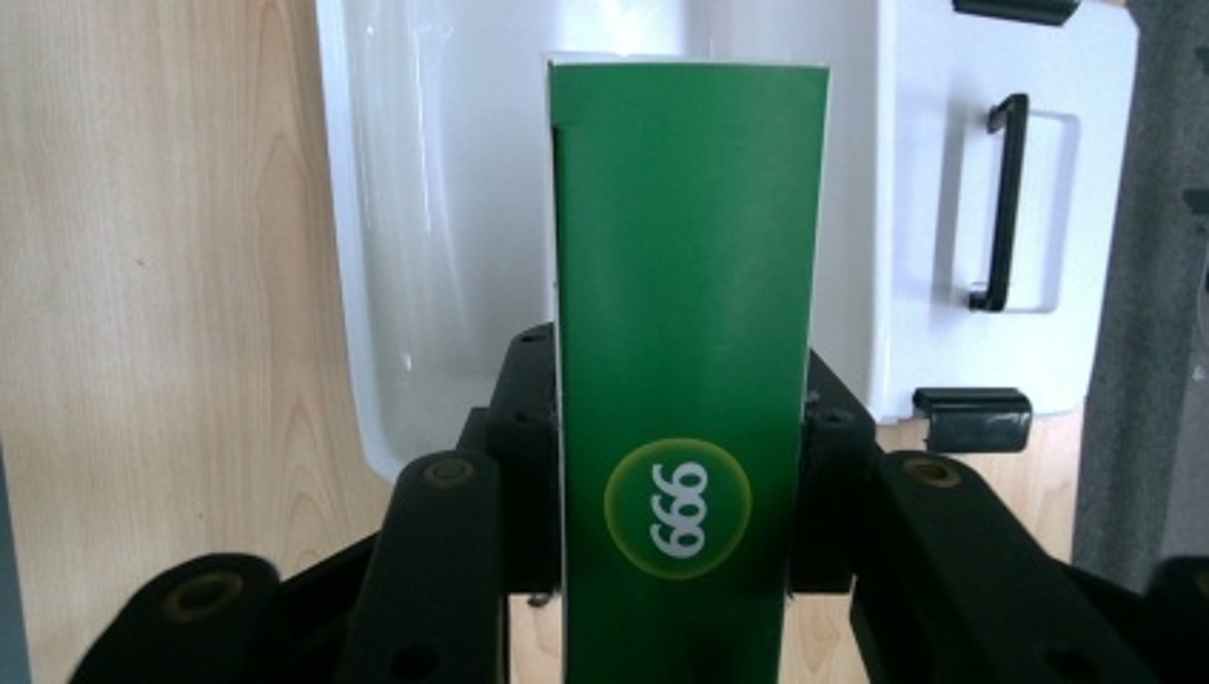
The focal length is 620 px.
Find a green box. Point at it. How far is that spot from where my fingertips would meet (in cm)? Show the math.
Where the fingertips would meet: at (652, 377), depth ≈ 11.2 cm
Green box: at (685, 138), depth ≈ 6.6 cm
Ahead = object depth - fingertip depth = 6.6 - 11.2 = -4.6 cm
Right of the fingertips ≈ 0.0 cm
Down from the fingertips ≈ -2.8 cm
Total distance = sqrt(ahead^2 + right^2 + down^2) = sqrt((-4.6)^2 + 0.0^2 + (-2.8)^2) = 5.4 cm
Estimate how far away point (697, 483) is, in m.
0.075
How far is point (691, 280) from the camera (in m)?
0.070
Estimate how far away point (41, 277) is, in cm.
27.5
